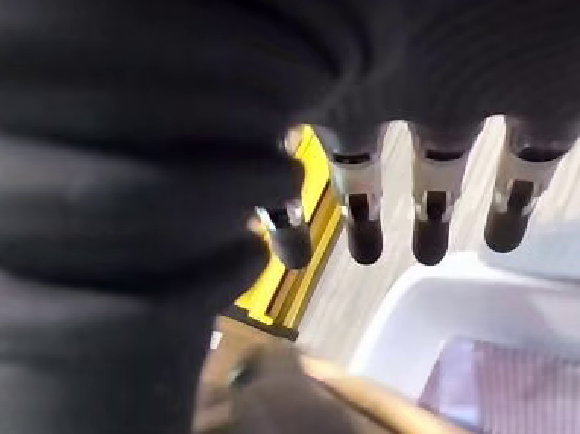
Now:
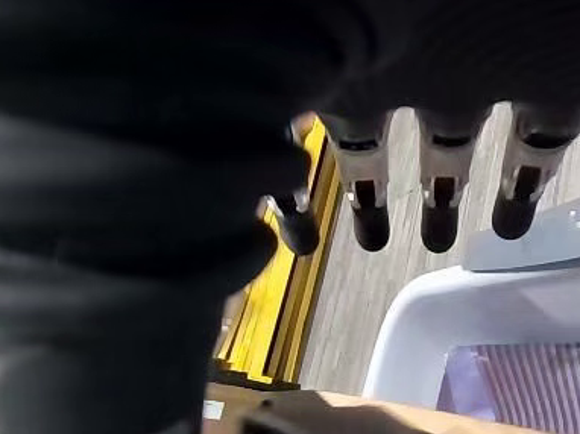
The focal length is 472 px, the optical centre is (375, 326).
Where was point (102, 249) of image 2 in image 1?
on the gripper
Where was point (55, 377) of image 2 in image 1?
on the gripper
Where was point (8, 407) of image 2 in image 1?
on the gripper
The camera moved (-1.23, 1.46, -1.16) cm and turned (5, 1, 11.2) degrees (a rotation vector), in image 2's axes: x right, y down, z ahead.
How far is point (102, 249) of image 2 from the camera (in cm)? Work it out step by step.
Same point in image 1: it moves with the camera, so can't triangulate
Estimated depth ≈ 7.0 cm
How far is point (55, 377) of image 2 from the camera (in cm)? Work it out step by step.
Same point in image 1: it moves with the camera, so can't triangulate
Estimated depth ≈ 7.8 cm
